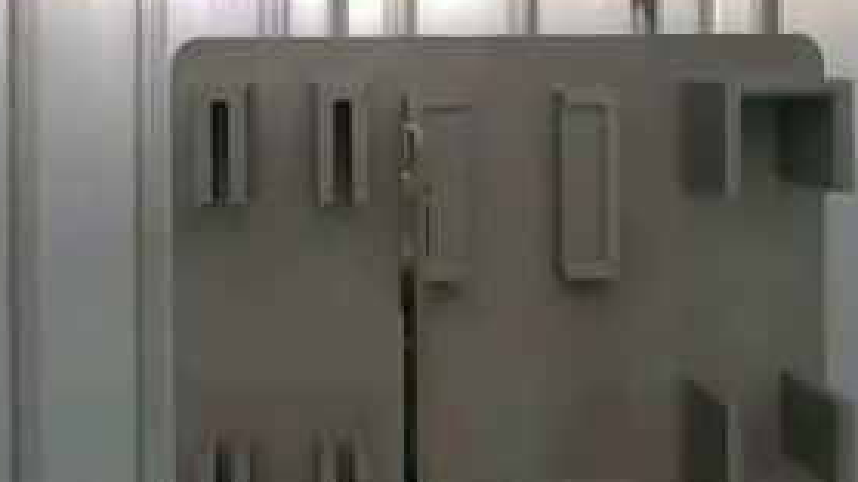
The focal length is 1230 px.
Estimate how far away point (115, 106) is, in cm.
38.8
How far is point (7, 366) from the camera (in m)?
0.386
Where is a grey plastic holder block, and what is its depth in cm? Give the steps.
Position in the image: (618, 329)
Edge pixels: (175, 346), (823, 335)
Size in the image = sqrt((823 - 175)^2 + (346 - 335)^2) = 648 px
Actual size ≈ 20.6 cm
Distance = focal length * actual size / size in the image = 1230 * 20.6 / 648 = 39.1 cm
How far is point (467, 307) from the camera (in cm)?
38.5
